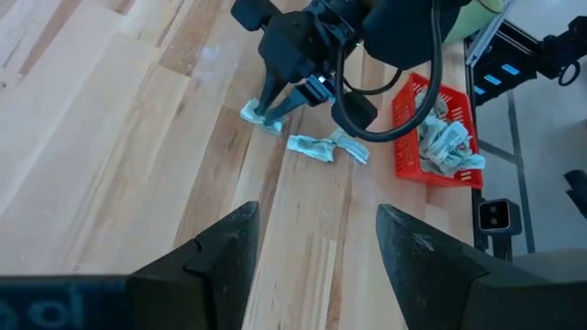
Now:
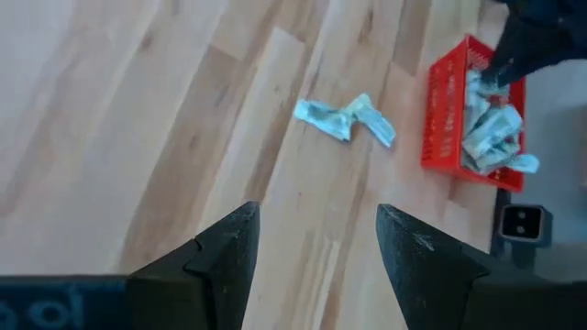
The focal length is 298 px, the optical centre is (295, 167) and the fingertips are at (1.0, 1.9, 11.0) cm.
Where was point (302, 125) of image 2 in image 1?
[294, 154]
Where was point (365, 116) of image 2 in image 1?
[343, 143]
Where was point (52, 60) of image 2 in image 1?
[124, 125]
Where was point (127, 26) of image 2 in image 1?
[168, 99]
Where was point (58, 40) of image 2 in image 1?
[127, 112]
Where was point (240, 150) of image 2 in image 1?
[250, 175]
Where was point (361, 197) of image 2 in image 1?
[349, 204]
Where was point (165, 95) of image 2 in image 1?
[195, 141]
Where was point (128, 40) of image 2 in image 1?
[170, 108]
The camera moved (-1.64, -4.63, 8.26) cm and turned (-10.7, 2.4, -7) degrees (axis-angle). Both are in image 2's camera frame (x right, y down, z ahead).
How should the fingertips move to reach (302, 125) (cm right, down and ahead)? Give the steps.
Same point in image 1: (294, 154)
Lens distortion: small
Without the rotation = (294, 154) rotated by (10.7, -2.4, 7) degrees = (286, 96)
Shift in y = 96 − 125 = -29 px
Pixels from centre = 96 − 167 = -71 px
Depth = (focal length × move down − pixels from centre × move ahead) ÷ shift = (298 × (-4.63) − (-71) × 8.26) ÷ (-29) = (-1379.74 − (-586.46)) ÷ (-29) = -793.28 ÷ (-29) = 27.4 cm
Right of the camera = (x − centre x) × depth ÷ focal length = (302 − 295) × 27.4 ÷ 298 = 0.6 cm
Down from the camera = (y − centre y) × depth ÷ focal length = (125 − 167) × 27.4 ÷ 298 = -3.9 cm
Offset = (right, down, depth) − fingertips = (0.6, -3.9, 27.4) − (1.0, 1.9, 11.0) = (-0.4, -5.8, 16.4) cm
Between the fingers? no
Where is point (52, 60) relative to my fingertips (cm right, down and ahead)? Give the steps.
Same point in image 1: (124, 125)
Lens distortion: small
Without the rotation = (124, 125) rotated by (10.7, -2.4, 7) degrees = (108, 41)
Shift in x = 108 − 52 = 56 px
Pixels from centre = 108 − 295 = -187 px
Depth = (focal length × move right − pixels from centre × move ahead) ÷ shift = (298 × (-1.64) − (-187) × 8.26) ÷ 56 = (-488.72 − (-1544.62)) ÷ 56 = 1055.9 ÷ 56 = 18.9 cm
Right of the camera ≈ -15.6 cm
Down from the camera ≈ -6.8 cm
Offset = (right, down, depth) − fingertips = (-15.6, -6.8, 18.9) − (1.0, 1.9, 11.0) = (-16.6, -8.7, 7.9) cm
Between the fingers? no
